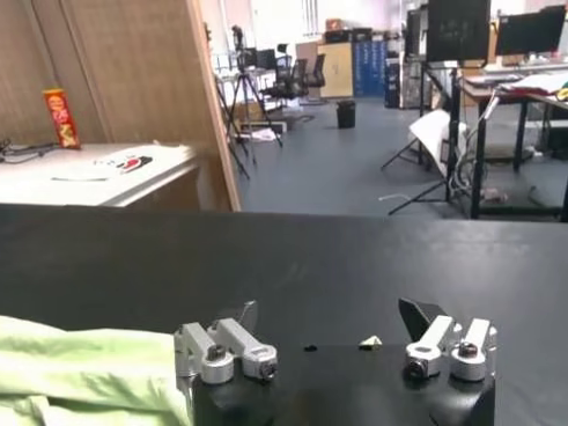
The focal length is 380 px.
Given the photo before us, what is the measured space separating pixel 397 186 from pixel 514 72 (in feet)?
3.696

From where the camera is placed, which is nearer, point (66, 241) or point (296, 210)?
point (66, 241)

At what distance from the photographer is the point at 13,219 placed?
80.3cm

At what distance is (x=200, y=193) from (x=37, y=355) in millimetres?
1015

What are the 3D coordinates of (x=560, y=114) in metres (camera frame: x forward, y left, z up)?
(3.198, -2.454, 0.879)

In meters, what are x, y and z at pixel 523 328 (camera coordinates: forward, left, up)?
(0.345, -0.230, -0.110)

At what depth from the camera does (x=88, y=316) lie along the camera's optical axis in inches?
18.12

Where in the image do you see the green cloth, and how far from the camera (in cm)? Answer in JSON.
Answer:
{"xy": [56, 364], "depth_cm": 36.5}

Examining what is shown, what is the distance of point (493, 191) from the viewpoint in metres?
2.536

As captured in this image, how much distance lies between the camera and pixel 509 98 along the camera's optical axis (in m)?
1.852

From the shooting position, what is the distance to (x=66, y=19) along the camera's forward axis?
58.10 inches

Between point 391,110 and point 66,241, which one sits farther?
point 391,110

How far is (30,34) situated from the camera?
1.801 meters

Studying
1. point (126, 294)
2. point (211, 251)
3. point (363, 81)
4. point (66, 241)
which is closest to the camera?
point (126, 294)

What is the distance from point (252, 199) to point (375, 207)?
1.002 meters

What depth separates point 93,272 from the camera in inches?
21.92

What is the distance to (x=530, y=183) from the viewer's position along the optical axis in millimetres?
2651

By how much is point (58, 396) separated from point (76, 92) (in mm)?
1612
